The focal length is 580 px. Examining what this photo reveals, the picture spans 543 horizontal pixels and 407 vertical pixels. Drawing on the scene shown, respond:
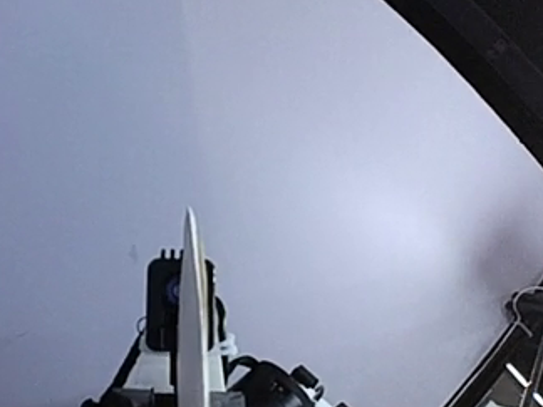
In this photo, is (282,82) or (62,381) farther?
(282,82)

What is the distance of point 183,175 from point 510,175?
0.512 metres

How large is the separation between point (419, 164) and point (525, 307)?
0.882 ft

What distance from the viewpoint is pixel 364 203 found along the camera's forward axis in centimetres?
83.5

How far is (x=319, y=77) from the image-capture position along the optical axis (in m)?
0.845

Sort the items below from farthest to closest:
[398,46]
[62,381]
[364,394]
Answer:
[398,46]
[364,394]
[62,381]

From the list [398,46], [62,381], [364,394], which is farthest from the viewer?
[398,46]

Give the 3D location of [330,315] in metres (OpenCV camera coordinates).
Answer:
(0.086, 0.160, 0.813)

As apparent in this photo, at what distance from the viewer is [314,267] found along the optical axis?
0.816 m

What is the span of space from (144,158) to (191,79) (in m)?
0.135

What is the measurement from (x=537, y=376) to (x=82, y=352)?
24.15 inches

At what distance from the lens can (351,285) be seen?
82.1 centimetres

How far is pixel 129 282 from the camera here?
0.781 metres

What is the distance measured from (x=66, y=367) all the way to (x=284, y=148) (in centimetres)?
44.3

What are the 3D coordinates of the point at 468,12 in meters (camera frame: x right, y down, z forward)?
(0.949, -0.879, 2.517)

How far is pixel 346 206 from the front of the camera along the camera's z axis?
831 millimetres

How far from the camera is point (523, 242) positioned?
0.863 meters

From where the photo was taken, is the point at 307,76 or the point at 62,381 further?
the point at 307,76

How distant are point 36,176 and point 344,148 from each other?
0.451m

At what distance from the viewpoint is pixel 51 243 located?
77.2 cm

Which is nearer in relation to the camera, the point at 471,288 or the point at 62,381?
the point at 62,381

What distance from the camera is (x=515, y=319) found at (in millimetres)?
845

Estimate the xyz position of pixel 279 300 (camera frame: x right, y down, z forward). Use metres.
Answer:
(0.012, 0.136, 0.805)
